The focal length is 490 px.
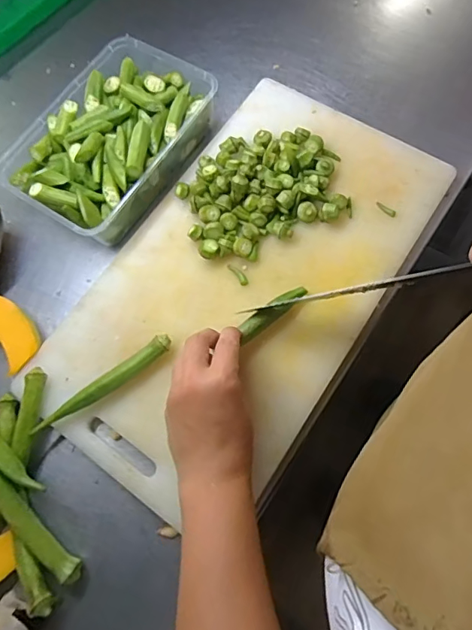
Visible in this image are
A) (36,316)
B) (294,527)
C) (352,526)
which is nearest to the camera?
(352,526)

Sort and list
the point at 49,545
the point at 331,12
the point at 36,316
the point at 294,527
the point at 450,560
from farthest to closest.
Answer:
the point at 294,527 > the point at 331,12 > the point at 36,316 > the point at 49,545 > the point at 450,560

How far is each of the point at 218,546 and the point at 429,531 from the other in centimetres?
18.0

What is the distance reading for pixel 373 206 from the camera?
48.9 cm

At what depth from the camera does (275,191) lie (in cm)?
48.5

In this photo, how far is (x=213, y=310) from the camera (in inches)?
19.17

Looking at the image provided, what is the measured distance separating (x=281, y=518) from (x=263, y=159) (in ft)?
3.074

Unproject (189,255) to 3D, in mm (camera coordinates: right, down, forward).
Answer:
(-46, -63, 496)

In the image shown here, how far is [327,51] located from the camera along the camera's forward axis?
0.575 meters

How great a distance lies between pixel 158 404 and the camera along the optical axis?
46.9cm

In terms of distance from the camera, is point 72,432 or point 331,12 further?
point 331,12

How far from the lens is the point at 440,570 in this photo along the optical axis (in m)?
0.189

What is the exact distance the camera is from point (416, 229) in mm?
482

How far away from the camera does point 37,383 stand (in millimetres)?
468

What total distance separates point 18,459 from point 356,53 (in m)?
0.578

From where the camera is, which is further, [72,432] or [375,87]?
[375,87]

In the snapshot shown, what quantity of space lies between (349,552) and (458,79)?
55.3 cm

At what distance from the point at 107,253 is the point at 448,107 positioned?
421 mm

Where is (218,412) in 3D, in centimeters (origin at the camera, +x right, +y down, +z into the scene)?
(-1.2, 6.9, 37.3)

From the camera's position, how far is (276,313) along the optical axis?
0.462 m

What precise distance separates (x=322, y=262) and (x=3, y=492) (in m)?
0.347

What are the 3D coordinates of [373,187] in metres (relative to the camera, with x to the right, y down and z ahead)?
(0.146, -0.136, 0.493)

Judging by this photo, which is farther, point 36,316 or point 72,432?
point 36,316
